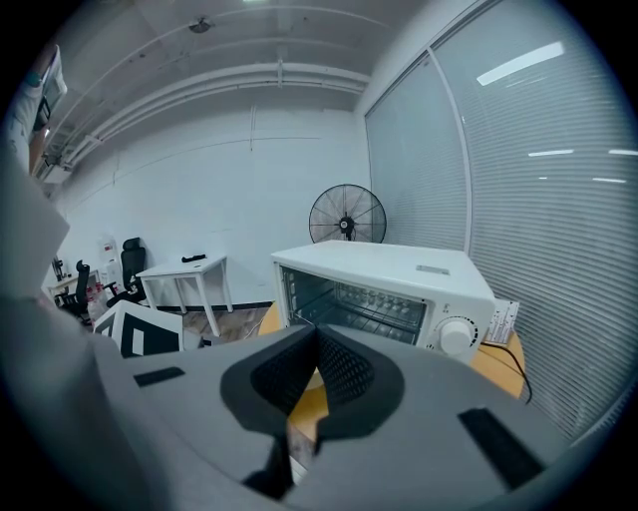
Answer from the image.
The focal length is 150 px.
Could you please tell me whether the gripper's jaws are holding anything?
No, they look empty.
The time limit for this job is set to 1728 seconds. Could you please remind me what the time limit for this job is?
1728 seconds
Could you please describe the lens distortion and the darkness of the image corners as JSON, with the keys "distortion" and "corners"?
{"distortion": "strong fisheye", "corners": "dark"}
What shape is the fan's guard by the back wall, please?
The fan's guard is round.
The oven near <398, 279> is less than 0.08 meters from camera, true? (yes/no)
no
